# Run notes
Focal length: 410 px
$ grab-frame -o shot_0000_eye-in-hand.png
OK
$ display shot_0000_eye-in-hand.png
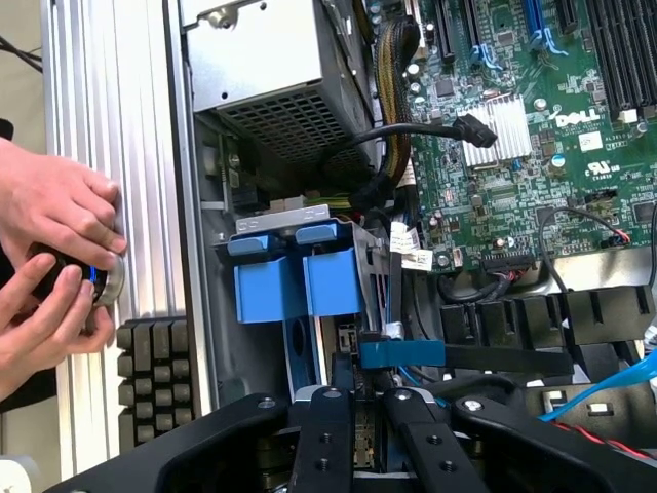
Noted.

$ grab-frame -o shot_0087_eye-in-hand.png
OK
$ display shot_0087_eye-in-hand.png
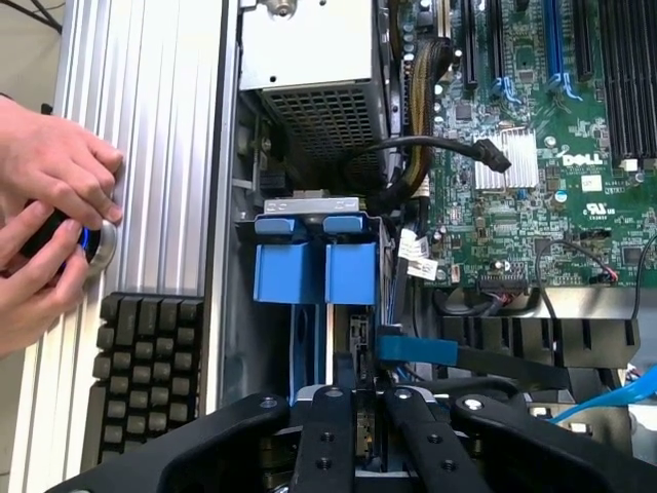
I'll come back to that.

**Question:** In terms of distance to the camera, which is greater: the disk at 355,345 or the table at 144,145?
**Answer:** The table, I'd say.

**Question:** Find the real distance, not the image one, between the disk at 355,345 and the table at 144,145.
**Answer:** That's roughly 0.321 m.

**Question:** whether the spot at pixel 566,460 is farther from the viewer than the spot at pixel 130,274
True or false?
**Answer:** False

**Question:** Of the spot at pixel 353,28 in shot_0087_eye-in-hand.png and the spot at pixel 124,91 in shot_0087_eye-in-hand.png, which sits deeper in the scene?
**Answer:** The spot at pixel 124,91 in shot_0087_eye-in-hand.png is further away.

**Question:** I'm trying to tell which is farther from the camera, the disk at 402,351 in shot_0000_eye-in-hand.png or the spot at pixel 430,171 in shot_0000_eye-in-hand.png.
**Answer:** It's the spot at pixel 430,171 in shot_0000_eye-in-hand.png.

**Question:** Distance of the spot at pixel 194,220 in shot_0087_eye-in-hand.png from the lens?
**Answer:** The spot at pixel 194,220 in shot_0087_eye-in-hand.png sits about 0.368 m away.

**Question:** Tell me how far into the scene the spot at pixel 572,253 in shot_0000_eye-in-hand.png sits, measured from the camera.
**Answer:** The depth is 0.267 m.

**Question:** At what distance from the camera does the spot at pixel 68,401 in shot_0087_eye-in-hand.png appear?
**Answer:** About 0.365 m.

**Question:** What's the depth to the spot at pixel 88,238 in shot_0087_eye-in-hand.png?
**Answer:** 0.355 m, roughly.

